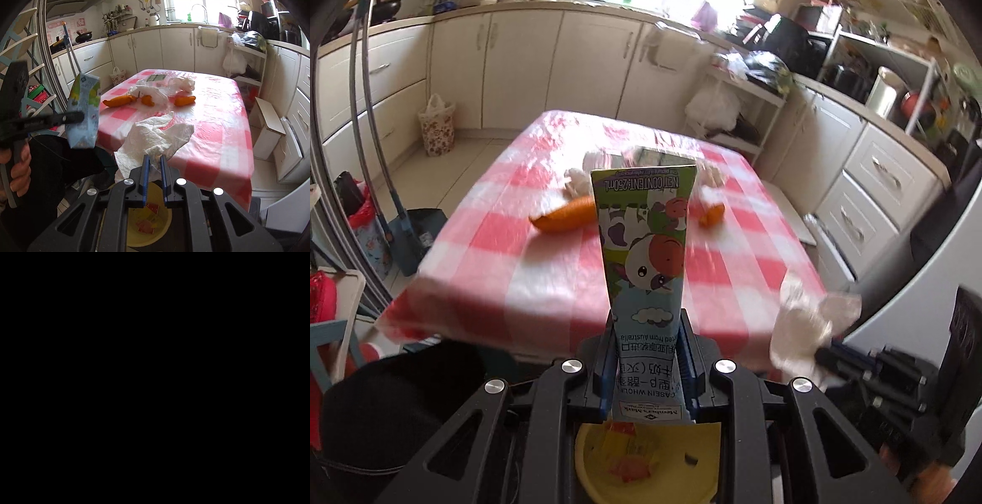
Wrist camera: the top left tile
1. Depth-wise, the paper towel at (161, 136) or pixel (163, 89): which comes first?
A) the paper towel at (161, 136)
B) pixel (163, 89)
A) the paper towel at (161, 136)
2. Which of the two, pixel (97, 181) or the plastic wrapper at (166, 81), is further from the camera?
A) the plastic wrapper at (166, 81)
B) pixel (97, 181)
B) pixel (97, 181)
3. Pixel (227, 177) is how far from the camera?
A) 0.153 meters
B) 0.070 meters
A) 0.153 meters
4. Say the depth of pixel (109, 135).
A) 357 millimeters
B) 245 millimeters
B) 245 millimeters
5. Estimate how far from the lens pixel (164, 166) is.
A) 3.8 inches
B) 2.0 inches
A) 3.8 inches
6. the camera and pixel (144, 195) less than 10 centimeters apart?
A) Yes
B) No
A) Yes
